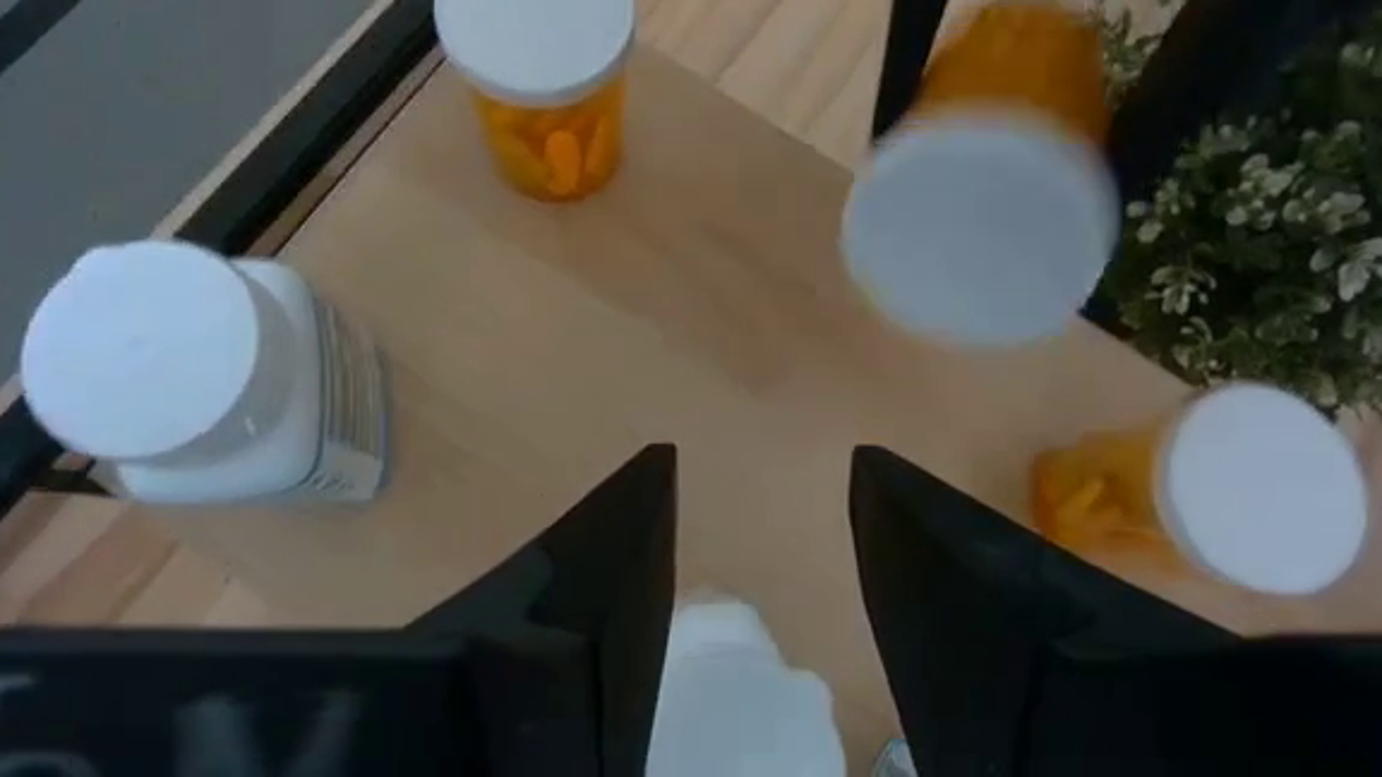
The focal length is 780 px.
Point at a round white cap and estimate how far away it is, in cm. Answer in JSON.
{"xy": [1263, 485], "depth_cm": 16.7}
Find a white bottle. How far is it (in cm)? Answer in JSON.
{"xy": [202, 377], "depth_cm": 13.3}
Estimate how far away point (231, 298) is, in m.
0.136
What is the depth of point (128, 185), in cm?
106.1
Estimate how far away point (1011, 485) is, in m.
0.231
